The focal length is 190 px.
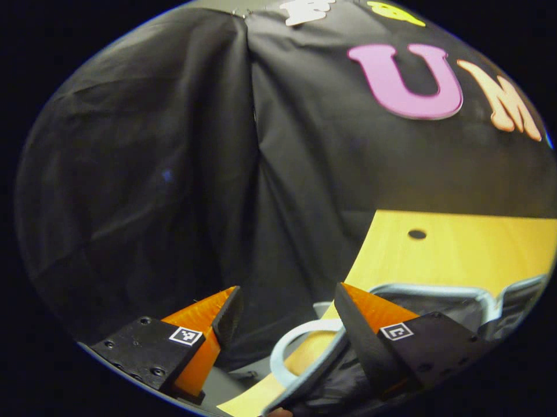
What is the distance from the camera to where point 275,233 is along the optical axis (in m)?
0.742

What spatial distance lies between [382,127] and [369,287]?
0.424 m

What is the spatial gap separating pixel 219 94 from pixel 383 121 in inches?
20.78

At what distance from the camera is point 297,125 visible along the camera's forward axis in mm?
518

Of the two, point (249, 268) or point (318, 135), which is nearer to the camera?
point (318, 135)

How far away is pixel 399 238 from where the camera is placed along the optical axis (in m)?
0.341

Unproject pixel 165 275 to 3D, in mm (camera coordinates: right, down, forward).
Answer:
(-362, 238, 475)

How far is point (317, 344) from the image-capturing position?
0.169 m

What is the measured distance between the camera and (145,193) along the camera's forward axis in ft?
1.396

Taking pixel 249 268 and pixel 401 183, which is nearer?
pixel 401 183

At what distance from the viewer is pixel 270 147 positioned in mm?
610

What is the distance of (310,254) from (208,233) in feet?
1.429

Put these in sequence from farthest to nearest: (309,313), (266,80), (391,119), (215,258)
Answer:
(309,313)
(215,258)
(266,80)
(391,119)

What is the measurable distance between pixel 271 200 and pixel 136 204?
47.8 centimetres

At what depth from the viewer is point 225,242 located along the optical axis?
639mm

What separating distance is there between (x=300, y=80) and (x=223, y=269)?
77.0 cm

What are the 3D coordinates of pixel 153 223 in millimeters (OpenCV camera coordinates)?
(-363, 49, 450)

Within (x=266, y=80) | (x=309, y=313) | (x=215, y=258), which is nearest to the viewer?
(x=266, y=80)

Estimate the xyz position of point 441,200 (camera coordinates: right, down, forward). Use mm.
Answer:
(460, -27, 376)

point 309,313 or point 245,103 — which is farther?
point 309,313

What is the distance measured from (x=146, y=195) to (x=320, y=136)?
0.539m

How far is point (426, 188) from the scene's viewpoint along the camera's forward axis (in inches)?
15.52

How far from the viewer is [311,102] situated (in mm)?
451
